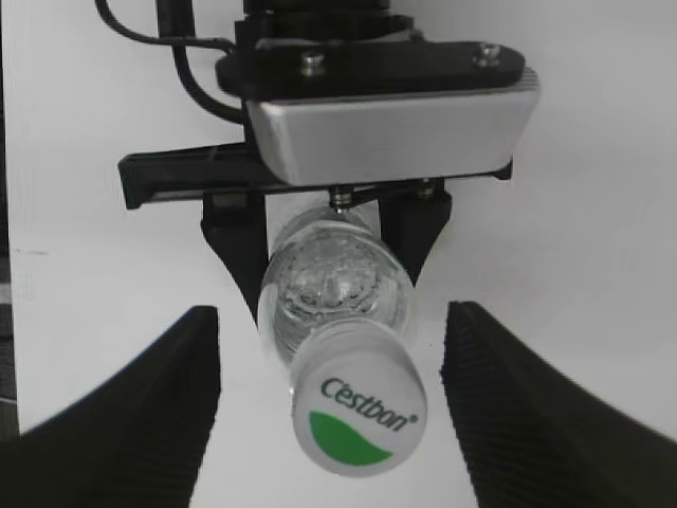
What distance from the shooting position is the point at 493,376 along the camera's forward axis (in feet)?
0.301

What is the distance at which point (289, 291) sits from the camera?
0.182m

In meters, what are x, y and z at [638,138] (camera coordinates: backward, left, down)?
(-0.287, -0.163, -0.053)

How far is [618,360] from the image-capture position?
30.6cm

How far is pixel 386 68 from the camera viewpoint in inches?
5.03

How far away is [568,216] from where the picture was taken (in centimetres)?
29.2

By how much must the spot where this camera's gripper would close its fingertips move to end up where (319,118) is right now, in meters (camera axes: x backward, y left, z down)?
(-0.002, 0.004, -0.053)

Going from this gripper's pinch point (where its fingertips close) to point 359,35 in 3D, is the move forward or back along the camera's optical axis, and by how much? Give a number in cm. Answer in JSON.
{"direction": "forward", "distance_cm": 3.8}

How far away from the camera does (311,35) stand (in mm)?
159

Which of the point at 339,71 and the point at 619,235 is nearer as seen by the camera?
the point at 339,71

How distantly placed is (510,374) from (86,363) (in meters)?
0.271

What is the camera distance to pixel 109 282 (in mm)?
285

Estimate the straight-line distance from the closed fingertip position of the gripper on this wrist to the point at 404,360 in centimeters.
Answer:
1.7

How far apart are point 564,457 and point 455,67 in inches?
3.69

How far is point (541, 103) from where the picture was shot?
0.281 metres

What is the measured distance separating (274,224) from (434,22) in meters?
0.135

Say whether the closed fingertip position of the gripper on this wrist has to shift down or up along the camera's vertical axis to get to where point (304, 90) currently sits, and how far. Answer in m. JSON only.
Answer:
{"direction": "up", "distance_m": 0.059}

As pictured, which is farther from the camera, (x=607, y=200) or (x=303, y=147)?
(x=607, y=200)

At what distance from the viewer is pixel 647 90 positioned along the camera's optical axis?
0.930 ft

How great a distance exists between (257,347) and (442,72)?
0.211 m

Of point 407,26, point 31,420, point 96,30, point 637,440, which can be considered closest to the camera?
point 637,440

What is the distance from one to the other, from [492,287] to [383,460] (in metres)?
0.194

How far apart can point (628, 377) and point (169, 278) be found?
0.889ft

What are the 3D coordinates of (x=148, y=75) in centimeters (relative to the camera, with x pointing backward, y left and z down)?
(-26.7, 9.8, -8.1)

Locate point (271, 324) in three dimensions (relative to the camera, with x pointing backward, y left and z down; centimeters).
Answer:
(-18.0, 2.4, 3.1)

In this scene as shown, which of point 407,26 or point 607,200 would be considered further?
point 607,200

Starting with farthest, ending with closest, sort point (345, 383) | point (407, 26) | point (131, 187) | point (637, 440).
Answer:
point (131, 187) > point (407, 26) > point (345, 383) > point (637, 440)
